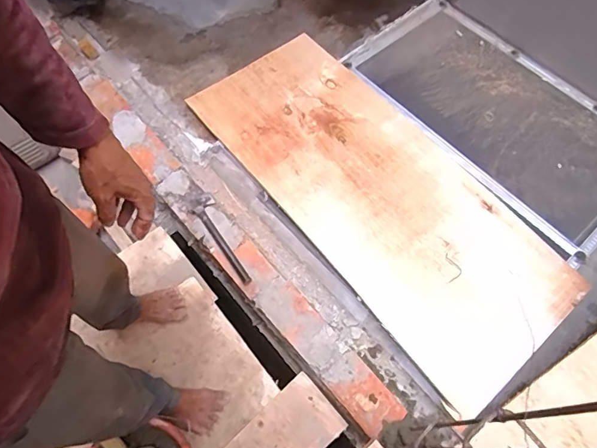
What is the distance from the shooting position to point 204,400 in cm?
111.7

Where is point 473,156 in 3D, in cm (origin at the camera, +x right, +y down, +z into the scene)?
(52.4, -20.3, 127.5)

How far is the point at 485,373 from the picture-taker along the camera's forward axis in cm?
101.3

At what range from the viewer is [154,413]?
3.088 feet

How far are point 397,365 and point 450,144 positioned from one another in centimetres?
66.7

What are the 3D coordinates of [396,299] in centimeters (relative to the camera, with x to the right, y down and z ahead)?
(25.0, 19.0, 109.9)

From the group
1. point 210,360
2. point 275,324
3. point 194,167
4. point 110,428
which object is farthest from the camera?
point 194,167

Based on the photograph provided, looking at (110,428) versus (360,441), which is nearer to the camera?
(110,428)

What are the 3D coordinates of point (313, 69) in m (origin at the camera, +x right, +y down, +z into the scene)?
(0.051, -0.504, 1.409)

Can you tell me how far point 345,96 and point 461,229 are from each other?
1.801 ft

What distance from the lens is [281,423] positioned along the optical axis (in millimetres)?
1107

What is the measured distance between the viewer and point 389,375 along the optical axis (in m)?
1.107

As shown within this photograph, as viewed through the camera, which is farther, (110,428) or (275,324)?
(275,324)

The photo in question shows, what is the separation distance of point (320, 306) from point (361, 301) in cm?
11.7

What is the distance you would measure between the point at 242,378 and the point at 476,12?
1397mm

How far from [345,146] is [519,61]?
28.26 inches

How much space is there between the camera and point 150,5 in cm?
155.0

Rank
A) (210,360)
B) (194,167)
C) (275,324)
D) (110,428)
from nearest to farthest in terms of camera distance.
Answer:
(110,428) → (275,324) → (210,360) → (194,167)

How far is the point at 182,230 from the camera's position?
1386 millimetres

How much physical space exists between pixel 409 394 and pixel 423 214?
0.468 m

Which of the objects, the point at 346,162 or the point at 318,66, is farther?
the point at 318,66

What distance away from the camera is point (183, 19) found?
60.69 inches

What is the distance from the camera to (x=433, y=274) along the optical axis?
1132 mm
